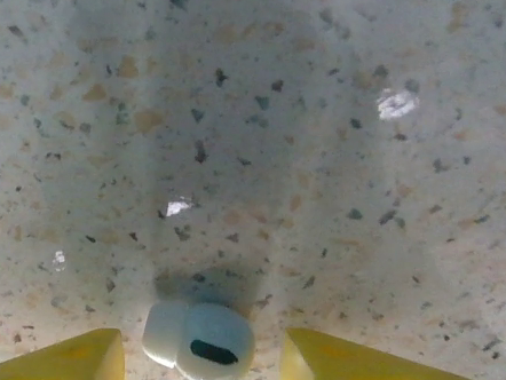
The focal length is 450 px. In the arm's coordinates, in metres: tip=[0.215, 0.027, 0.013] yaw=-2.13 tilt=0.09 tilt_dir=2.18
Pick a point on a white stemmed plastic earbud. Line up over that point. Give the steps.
White stemmed plastic earbud: at (205, 340)
Going straight down, the gripper lands at: (201, 350)
Offset right in the picture ≈ 0.001 m
Offset up in the picture ≈ 0.010 m
Picture right, in the arm's axes = (cos(yaw), sin(yaw)) = (cos(-2.13), sin(-2.13)) = (-0.531, -0.848)
Picture up, in the arm's axes = (-sin(yaw), cos(yaw)) = (0.848, -0.531)
Move = offset right * picture right + offset up * picture up = 0.001 * (-0.531, -0.848) + 0.010 * (0.848, -0.531) = (0.008, -0.006) m
Target = tip + move = (0.215, 0.027) + (0.008, -0.006) = (0.223, 0.021) m
Distance to move = sqrt(0.008^2 + (-0.006)^2) = 0.010 m
Already lined up (within 0.02 m)? 0.010 < 0.02, so yes
